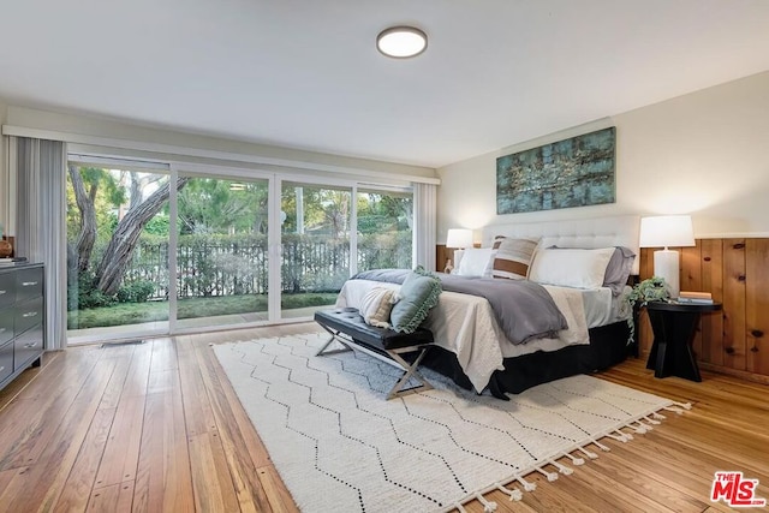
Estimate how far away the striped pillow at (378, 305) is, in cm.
269.8
